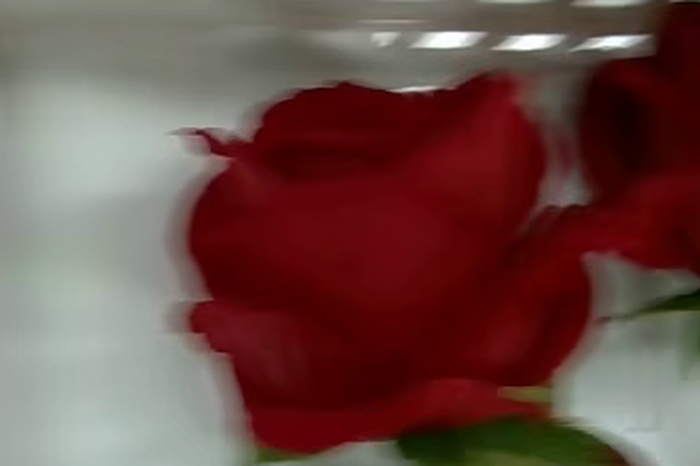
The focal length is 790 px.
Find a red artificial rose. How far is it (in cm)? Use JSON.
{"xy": [693, 150], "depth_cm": 15.0}
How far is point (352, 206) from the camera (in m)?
0.121
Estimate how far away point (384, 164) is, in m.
0.122
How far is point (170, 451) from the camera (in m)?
0.177
